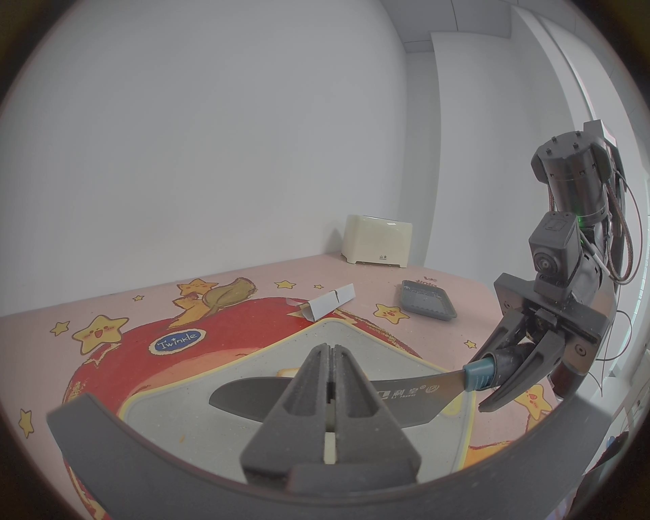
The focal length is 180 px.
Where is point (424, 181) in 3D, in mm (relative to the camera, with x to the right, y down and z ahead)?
(841, -656, 1309)

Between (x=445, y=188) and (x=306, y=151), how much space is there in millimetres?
1106

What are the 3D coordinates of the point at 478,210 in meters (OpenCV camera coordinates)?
(1.069, -0.339, 0.972)

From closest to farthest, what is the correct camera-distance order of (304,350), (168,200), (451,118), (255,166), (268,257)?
(304,350), (168,200), (255,166), (268,257), (451,118)

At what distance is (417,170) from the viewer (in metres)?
1.33

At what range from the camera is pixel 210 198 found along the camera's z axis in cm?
30.4

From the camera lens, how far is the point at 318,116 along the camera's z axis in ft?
1.57

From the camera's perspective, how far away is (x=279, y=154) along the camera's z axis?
41.1cm

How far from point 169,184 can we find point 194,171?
0.172 ft

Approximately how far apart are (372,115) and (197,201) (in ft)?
3.06

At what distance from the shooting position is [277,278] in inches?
14.66

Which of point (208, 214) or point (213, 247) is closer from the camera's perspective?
point (208, 214)

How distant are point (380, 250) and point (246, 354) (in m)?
0.51

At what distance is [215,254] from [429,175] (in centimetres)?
161.2

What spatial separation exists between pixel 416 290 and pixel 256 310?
33.9 centimetres

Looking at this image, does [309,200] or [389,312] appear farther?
[309,200]

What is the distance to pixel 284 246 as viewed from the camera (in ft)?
1.65

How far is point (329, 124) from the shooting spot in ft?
1.73

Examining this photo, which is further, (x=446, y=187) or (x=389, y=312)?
(x=446, y=187)

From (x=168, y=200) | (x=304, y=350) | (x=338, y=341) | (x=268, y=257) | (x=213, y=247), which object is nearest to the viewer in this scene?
(x=304, y=350)

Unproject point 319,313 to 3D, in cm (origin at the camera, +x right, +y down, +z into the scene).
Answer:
(-0.7, 7.5, 24.0)

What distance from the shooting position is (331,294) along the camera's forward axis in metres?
0.27

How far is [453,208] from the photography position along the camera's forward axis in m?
1.07
